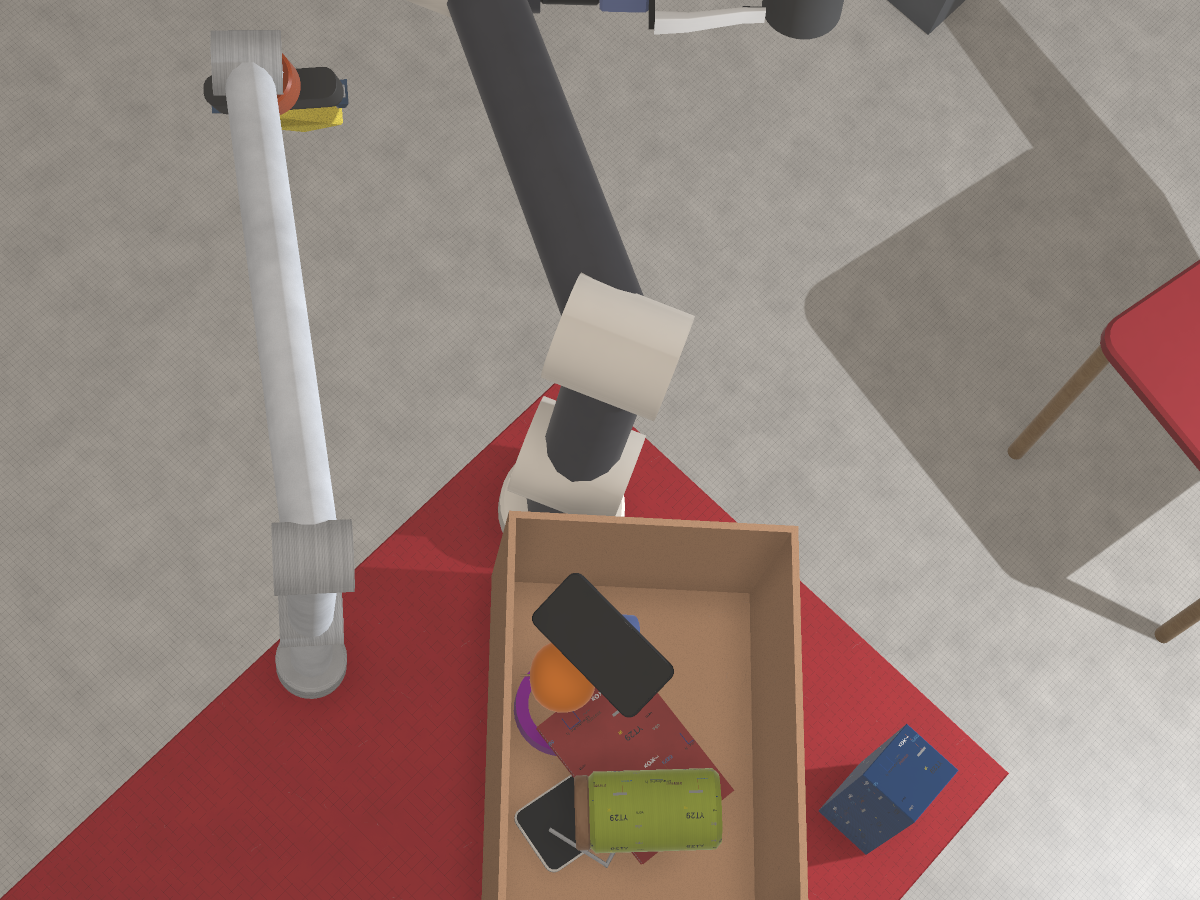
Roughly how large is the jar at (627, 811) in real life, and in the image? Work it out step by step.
Physical size ≈ 14.9 cm
Endpoints: (575, 813), (721, 808)
Size in the image = √((721 − 575)² + (813 − 808)²) = 146 px
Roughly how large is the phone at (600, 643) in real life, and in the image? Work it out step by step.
Physical size ≈ 14.9 cm
Endpoints: (551, 594), (653, 696)
Size in the image = √((653 − 551)² + (696 − 594)²) = 144 px
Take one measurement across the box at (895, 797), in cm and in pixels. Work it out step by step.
Physical size ≈ 7.7 cm
Endpoints: (859, 765), (917, 817)
Size in the image = √((917 − 859)² + (817 − 765)²) = 78 px
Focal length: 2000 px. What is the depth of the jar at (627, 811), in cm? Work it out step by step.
Distance = focal length × physical size ÷ size in the image = 2000 × 14.9 ÷ 146 = 204.1 cm
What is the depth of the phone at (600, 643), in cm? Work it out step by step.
Distance = focal length × physical size ÷ size in the image = 2000 × 14.9 ÷ 144 = 206.9 cm
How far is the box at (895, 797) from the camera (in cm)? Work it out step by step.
Distance = focal length × physical size ÷ size in the image = 2000 × 7.7 ÷ 78 = 197.4 cm
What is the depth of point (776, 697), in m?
2.096
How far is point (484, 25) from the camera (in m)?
2.059
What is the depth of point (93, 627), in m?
3.032
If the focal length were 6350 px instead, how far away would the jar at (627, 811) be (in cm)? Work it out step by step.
Distance = focal length × physical size ÷ size in the image = 6350 × 14.9 ÷ 146 = 648.0 cm
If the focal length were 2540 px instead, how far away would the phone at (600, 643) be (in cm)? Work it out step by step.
Distance = focal length × physical size ÷ size in the image = 2540 × 14.9 ÷ 144 = 262.8 cm
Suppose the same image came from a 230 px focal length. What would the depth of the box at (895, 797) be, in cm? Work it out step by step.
Distance = focal length × physical size ÷ size in the image = 230 × 7.7 ÷ 78 = 22.7 cm
